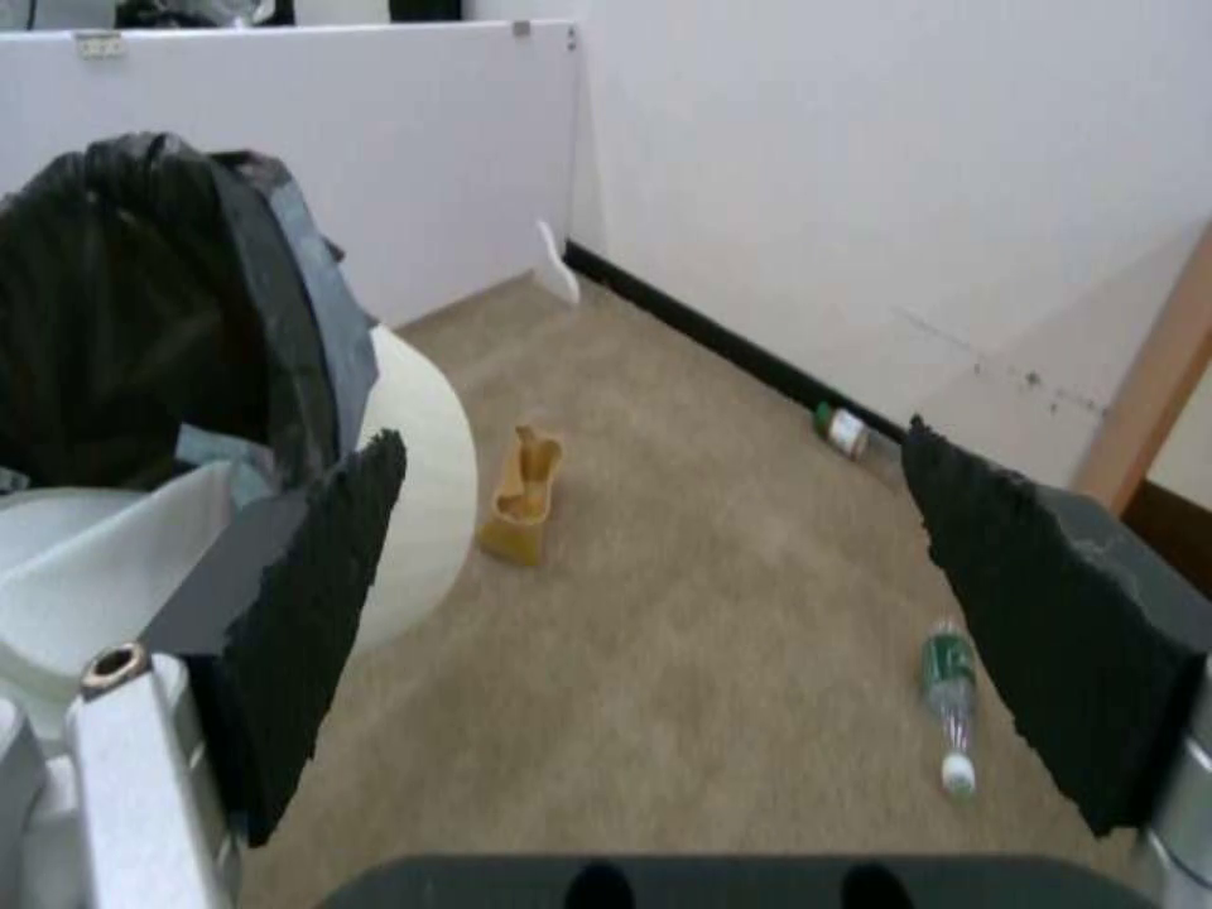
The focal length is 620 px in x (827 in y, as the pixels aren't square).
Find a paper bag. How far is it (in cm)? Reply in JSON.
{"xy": [524, 491], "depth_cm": 86.1}
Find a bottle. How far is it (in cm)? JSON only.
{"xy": [955, 708], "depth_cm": 73.2}
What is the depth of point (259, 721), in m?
0.074
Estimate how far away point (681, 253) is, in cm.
132.3
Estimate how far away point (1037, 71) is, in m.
0.844
